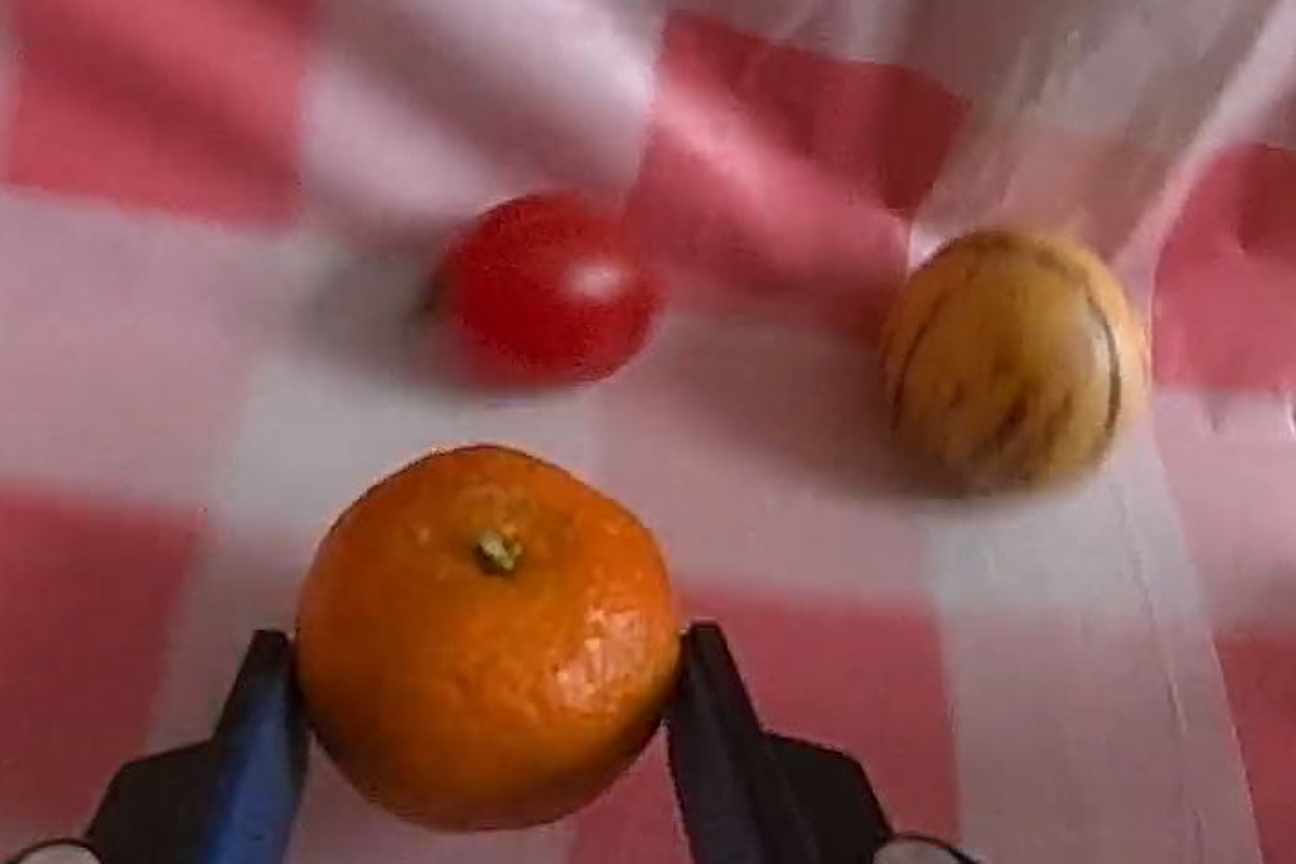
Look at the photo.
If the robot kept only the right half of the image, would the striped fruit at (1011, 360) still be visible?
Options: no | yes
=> yes
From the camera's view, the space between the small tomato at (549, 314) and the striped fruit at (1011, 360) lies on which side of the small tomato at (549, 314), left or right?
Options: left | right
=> right
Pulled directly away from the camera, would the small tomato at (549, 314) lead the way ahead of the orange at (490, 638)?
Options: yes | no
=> yes
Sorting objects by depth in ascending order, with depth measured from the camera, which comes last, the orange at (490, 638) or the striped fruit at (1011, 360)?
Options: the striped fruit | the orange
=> the striped fruit
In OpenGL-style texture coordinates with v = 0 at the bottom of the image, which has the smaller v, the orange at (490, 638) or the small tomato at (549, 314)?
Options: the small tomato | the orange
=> the orange
